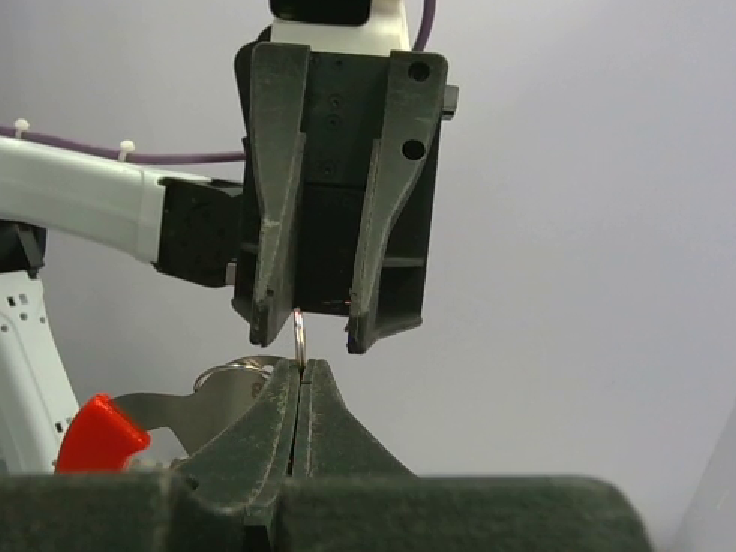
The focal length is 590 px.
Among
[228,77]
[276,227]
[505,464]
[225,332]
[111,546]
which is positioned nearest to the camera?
[111,546]

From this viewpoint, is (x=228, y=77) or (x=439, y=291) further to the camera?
(x=439, y=291)

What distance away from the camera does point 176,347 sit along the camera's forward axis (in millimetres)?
718

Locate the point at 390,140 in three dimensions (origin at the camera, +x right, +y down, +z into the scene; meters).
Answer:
(0.007, -0.047, 0.206)

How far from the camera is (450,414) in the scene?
2.606ft

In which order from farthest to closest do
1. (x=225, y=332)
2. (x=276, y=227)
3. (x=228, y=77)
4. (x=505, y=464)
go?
(x=505, y=464) > (x=225, y=332) > (x=228, y=77) > (x=276, y=227)

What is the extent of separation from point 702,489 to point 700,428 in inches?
3.88

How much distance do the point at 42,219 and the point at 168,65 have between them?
327 mm

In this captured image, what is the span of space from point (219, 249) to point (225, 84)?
396 millimetres

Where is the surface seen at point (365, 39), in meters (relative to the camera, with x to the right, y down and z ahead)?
(-0.002, -0.096, 0.244)

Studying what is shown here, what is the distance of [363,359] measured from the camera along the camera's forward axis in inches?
29.74

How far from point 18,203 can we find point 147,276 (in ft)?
1.017

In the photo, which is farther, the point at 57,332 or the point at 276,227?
the point at 57,332

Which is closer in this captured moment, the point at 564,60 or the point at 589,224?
the point at 564,60

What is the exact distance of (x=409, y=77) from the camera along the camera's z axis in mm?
218

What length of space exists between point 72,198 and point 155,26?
34.8cm

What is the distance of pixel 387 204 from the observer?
19.0cm

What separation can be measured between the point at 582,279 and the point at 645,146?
177 millimetres

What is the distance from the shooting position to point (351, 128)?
0.749 feet

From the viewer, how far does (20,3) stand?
61.2cm

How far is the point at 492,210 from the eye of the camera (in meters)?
0.733

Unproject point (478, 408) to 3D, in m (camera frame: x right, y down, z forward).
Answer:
(0.148, 0.179, 0.798)

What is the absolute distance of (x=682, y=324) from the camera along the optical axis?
0.810 metres
